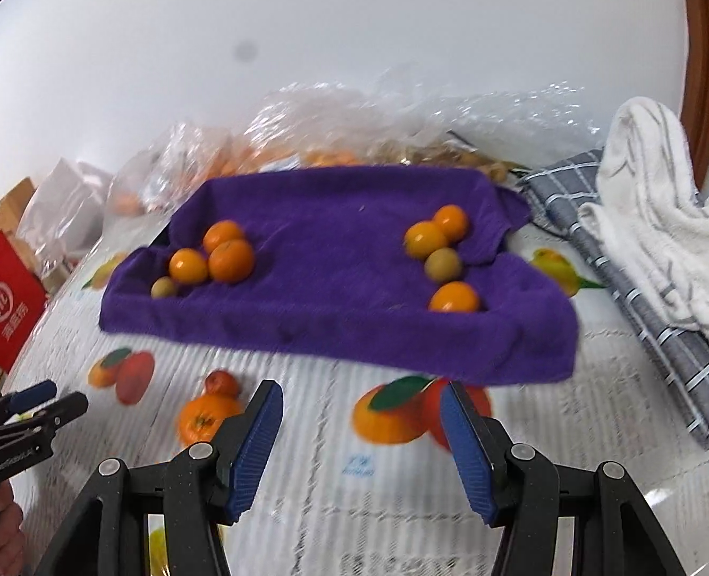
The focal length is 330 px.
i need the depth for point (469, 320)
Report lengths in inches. 7.0
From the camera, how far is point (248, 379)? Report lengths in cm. 20.9
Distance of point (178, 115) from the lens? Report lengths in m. 0.443
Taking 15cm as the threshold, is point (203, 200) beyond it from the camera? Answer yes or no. Yes
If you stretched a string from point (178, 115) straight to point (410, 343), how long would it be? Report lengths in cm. 53.2
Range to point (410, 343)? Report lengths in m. 0.192
